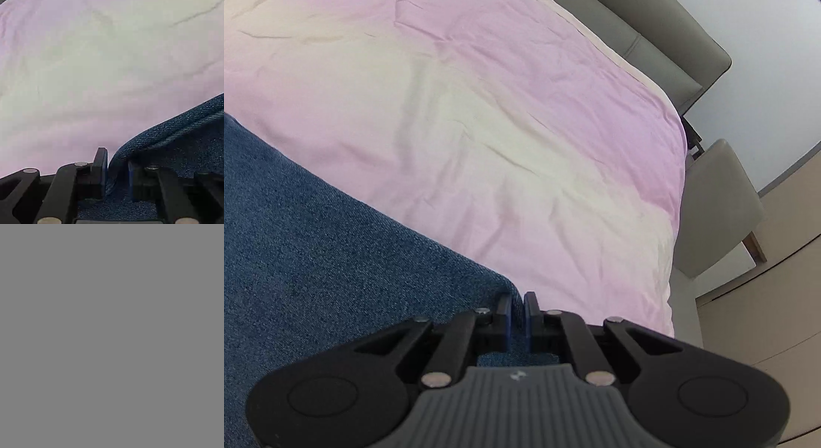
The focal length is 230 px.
The distance from the spot at (56, 110) to the bed at pixel (118, 31) is 150 mm.
The range from the camera to the bed at pixel (118, 31) is 342 mm.
The depth of the spot at (58, 10) is 445 mm.
